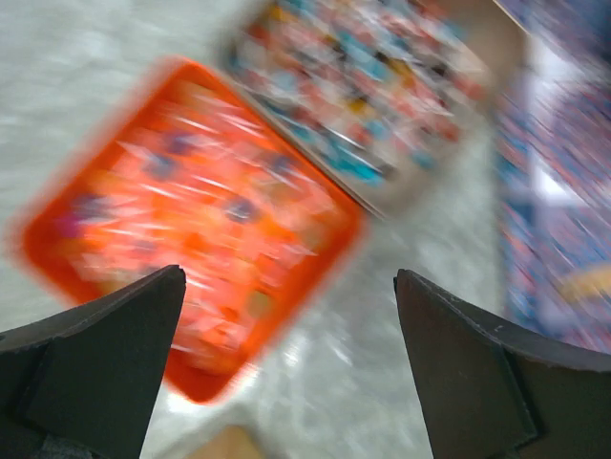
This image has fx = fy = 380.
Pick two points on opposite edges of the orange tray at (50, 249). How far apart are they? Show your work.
Physical span: about 22.2 cm
Edge pixels: (91, 143), (292, 316)
Span in the image = sqrt((292 - 91)^2 + (316 - 143)^2) = 265 px
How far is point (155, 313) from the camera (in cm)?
12.0
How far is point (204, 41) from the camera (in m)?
0.315
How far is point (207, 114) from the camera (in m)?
0.305
